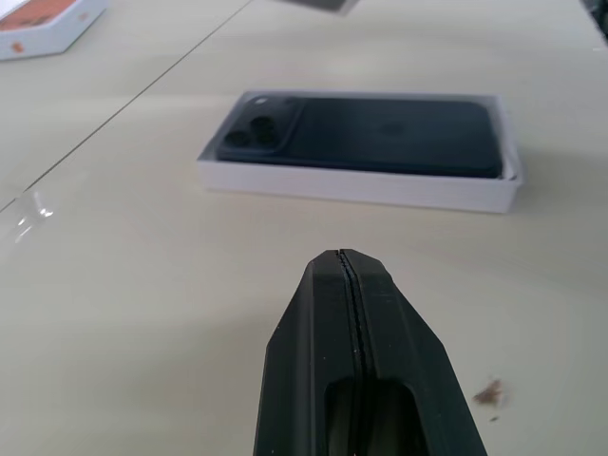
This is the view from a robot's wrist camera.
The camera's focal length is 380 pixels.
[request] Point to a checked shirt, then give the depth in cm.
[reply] no checked shirt visible
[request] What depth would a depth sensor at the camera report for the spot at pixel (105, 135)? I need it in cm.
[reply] 29 cm
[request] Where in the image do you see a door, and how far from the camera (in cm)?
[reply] not found
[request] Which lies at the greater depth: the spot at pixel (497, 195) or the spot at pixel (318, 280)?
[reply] the spot at pixel (497, 195)
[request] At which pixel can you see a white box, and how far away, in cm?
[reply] (366, 187), 20 cm
